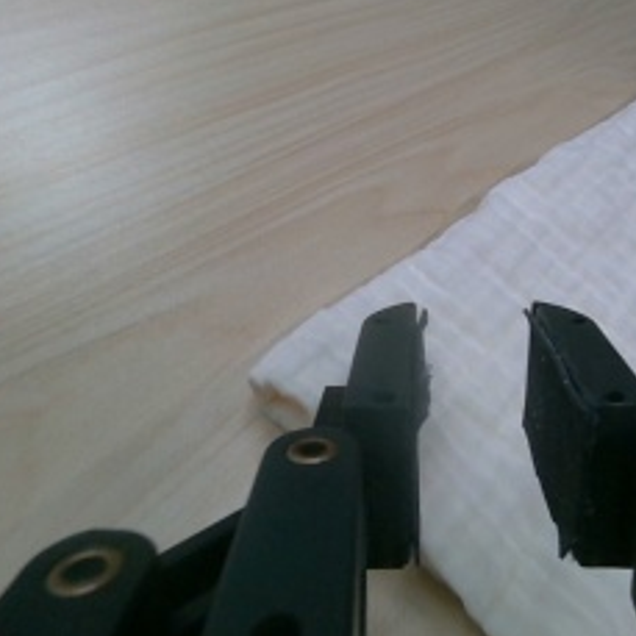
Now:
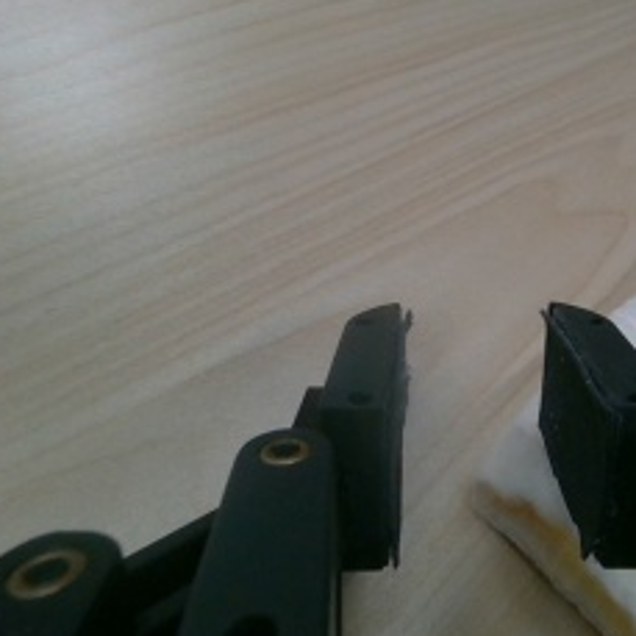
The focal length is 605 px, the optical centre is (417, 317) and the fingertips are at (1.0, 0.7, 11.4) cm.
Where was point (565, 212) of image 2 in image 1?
[387, 214]
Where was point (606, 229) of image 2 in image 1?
[424, 225]
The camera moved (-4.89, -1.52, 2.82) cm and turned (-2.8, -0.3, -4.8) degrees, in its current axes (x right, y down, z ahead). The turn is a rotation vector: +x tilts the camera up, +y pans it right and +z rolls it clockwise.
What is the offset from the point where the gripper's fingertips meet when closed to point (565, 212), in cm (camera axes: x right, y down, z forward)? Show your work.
Same point in image 1: (387, 214)
Lens distortion: small
With the camera's turn undone = (387, 214) rotated by (2.8, 0.3, 4.8) degrees = (400, 181)
Parallax in x = 400 - 565 = -165 px
Pixels from centre = 400 - 417 = -17 px
Depth = (focal length * move right - pixels from centre * move ahead) / parallax = (605 * (-4.89) - (-17) * 2.82) / (-165) = (-2958.45 - (-47.94)) / (-165) = -2910.51 / (-165) = 17.6 cm
Right of the camera = (x - centre x) * depth / focal length = (565 - 417) * 17.6 / 605 = 4.3 cm
Down from the camera = (y - centre y) * depth / focal length = (212 - 317) * 17.6 / 605 = -3.1 cm
From the fingertips = (right, down, depth) - fingertips = (4.3, -3.1, 17.6) - (1.0, 0.7, 11.4) = (3.3, -3.8, 6.2) cm
Between the fingers? no
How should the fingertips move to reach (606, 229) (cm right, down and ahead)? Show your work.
Same point in image 1: (424, 225)
Lens distortion: small
With the camera's turn undone = (424, 225) rotated by (2.8, 0.3, 4.8) degrees = (436, 196)
Parallax in x = 436 - 606 = -170 px
Pixels from centre = 436 - 417 = 19 px
Depth = (focal length * move right - pixels from centre * move ahead) / parallax = (605 * (-4.89) - 19 * 2.82) / (-170) = (-2958.45 - 53.58) / (-170) = -3012.03 / (-170) = 17.7 cm
Right of the camera = (x - centre x) * depth / focal length = (606 - 417) * 17.7 / 605 = 5.5 cm
Down from the camera = (y - centre y) * depth / focal length = (229 - 317) * 17.7 / 605 = -2.6 cm
From the fingertips = (right, down, depth) - fingertips = (5.5, -2.6, 17.7) - (1.0, 0.7, 11.4) = (4.5, -3.3, 6.3) cm
Between the fingers? no
